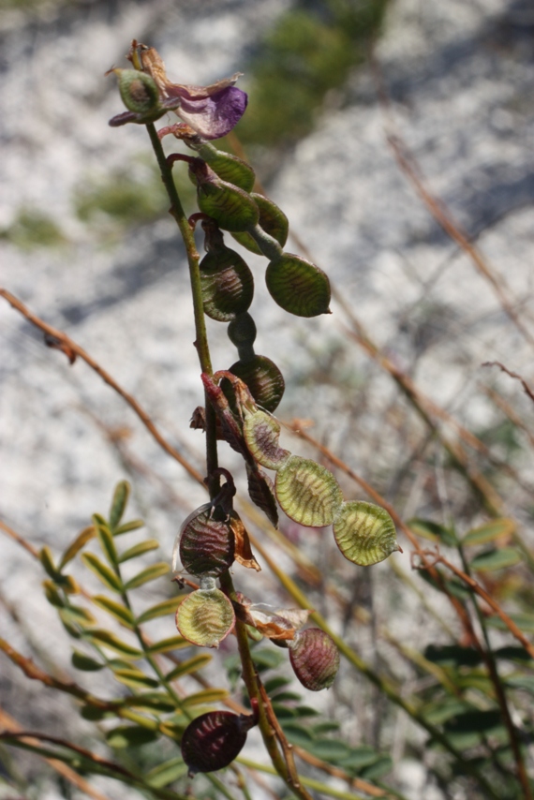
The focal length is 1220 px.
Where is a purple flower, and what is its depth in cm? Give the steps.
Position in the image: (188, 98)
Edge pixels: (127, 56), (239, 119)
Span in pixels = sqrt((239 - 127)**2 + (119 - 56)**2) = 129 px
Real span ~ 1.2 cm
Distance from the camera = focal length * real span / span in pixels = 1220 * 1.2 / 129 = 11.3 cm
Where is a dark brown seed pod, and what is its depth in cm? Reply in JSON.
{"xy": [206, 543], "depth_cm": 11.0}
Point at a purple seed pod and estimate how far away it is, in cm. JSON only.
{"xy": [215, 740], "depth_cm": 11.6}
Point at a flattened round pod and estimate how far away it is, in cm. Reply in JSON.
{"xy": [307, 492], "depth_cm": 10.9}
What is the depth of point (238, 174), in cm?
11.4
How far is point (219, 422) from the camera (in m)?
0.11
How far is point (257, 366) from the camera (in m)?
0.12
